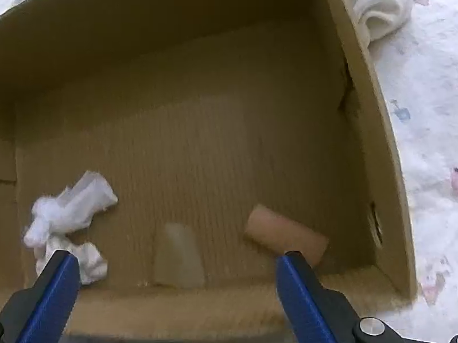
Input: Is more or less of the open cardboard box located at (x=366, y=92) found on the photo's left half than on its right half?
Output: less
Input: To centre the open cardboard box located at (x=366, y=92) in the next shot, should the wrist yaw left or right?
Output: right
